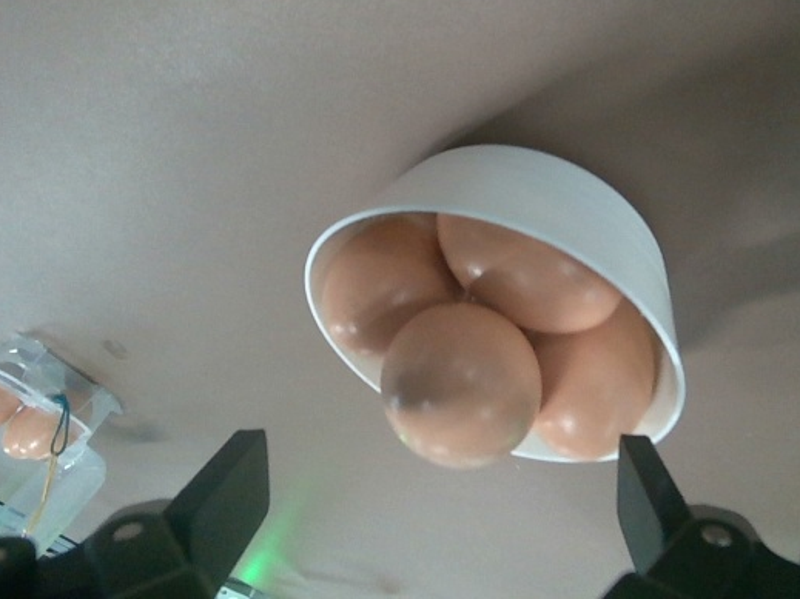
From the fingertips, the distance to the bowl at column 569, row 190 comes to 3.1 in.
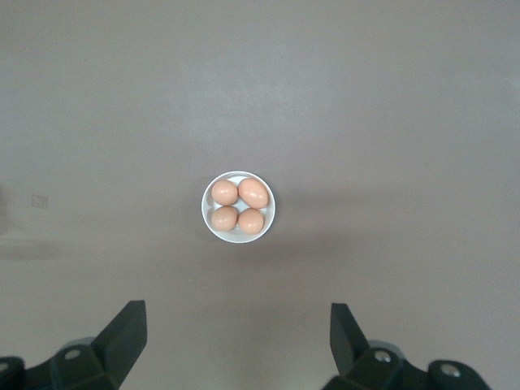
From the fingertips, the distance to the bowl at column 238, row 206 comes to 15.0 in.
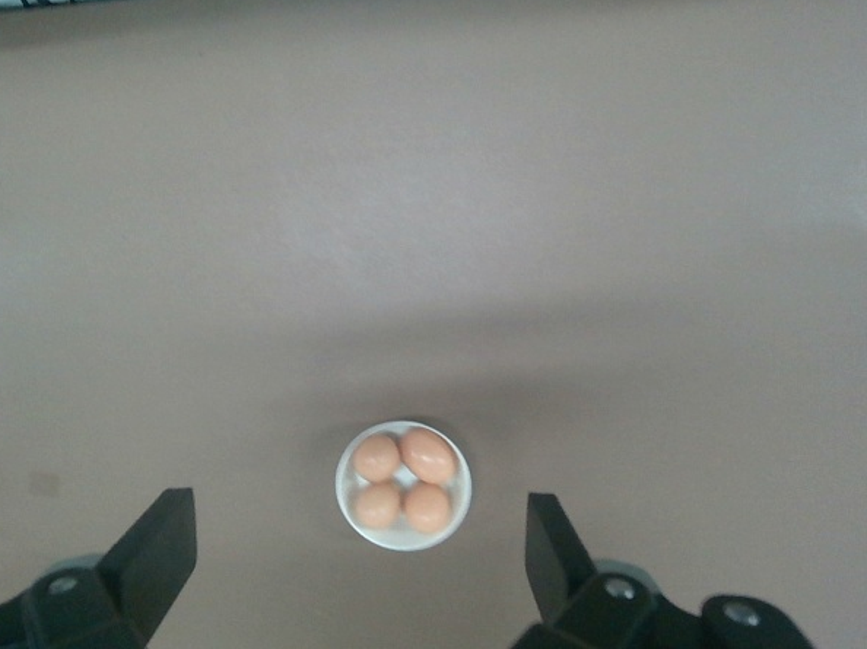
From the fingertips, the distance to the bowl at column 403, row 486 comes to 15.3 in.
